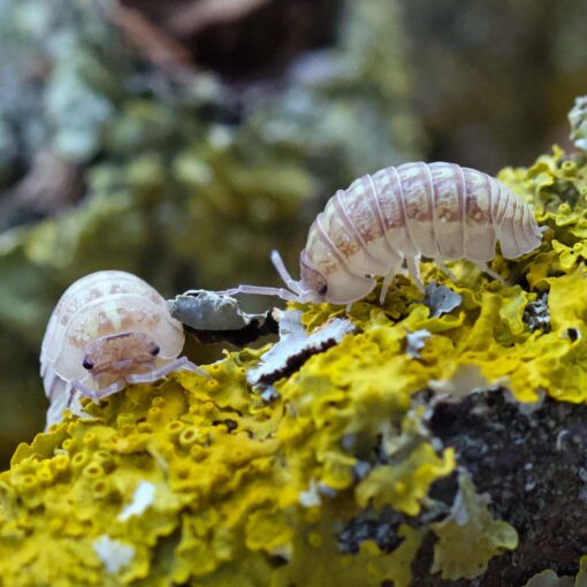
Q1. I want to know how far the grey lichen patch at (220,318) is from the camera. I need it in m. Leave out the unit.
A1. 0.052

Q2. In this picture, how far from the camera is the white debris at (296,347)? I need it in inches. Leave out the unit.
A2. 1.9

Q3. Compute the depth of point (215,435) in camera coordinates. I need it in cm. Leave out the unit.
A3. 4.5

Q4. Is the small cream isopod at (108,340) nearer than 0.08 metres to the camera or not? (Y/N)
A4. Y

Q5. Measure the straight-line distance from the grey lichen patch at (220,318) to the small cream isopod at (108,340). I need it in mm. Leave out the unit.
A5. 5

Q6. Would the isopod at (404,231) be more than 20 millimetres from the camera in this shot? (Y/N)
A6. Y

